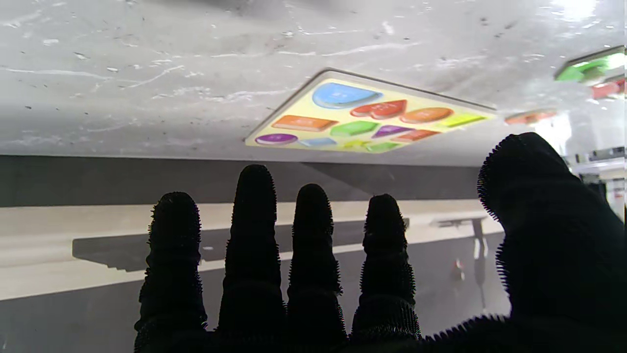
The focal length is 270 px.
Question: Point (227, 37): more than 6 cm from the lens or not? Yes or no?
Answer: Yes.

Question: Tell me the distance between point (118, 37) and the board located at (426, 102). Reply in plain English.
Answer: roughly 22.9 cm

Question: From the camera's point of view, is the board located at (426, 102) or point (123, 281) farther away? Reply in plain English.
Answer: Point (123, 281) is farther.

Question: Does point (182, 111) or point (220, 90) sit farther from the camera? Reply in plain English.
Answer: That's point (182, 111).

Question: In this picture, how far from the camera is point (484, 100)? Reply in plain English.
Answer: That's 25.3 cm.

